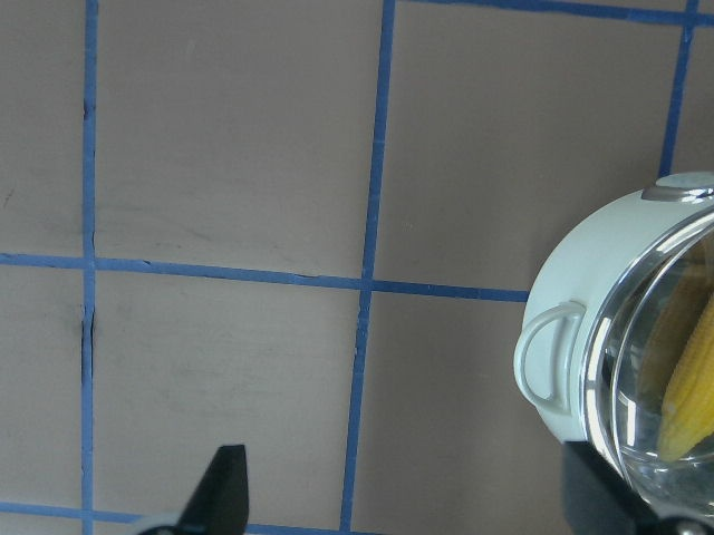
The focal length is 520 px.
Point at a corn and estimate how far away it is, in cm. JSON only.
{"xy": [687, 406], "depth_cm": 37.8}
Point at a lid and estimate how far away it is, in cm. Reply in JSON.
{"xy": [648, 373], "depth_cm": 41.2}
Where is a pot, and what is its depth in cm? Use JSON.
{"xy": [606, 284], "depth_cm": 31.6}
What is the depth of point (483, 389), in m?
0.46
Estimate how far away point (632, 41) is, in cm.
41.7
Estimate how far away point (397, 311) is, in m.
0.45
